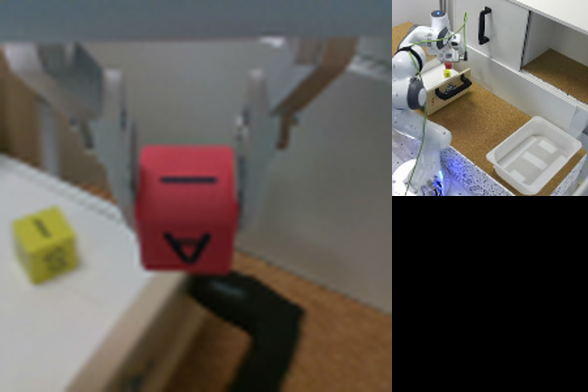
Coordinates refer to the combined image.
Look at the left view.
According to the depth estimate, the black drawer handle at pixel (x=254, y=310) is 12in from the camera.
